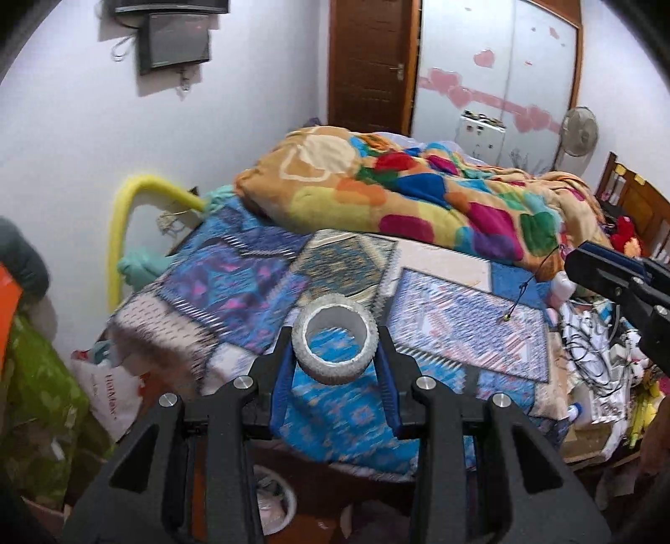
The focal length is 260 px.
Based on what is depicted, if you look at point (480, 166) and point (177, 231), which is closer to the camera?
point (480, 166)

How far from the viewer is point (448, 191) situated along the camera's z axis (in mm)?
613

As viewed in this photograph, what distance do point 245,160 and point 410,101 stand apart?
140.4cm

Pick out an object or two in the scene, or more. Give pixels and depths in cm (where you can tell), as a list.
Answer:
- bed (419,301): 43.4 cm
- grey tape ring (335,338)

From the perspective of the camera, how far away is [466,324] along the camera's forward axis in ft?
1.303

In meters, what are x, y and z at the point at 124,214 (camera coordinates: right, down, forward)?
(-0.844, -0.222, 0.751)

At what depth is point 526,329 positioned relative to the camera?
1.244 feet

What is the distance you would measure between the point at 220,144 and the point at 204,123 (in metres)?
0.206

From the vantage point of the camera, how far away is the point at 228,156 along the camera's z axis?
1382 mm

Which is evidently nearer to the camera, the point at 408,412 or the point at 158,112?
the point at 408,412

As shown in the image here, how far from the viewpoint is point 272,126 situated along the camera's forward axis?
1776 mm

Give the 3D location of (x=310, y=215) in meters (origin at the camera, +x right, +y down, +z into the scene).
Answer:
(-0.061, -0.137, 0.629)

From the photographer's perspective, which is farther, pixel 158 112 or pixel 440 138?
pixel 440 138

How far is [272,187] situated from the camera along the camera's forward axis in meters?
0.669

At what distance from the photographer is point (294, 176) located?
26.84 inches

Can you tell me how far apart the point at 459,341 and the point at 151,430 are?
0.420m

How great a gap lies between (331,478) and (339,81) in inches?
123.95

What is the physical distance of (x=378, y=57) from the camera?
6.400 ft
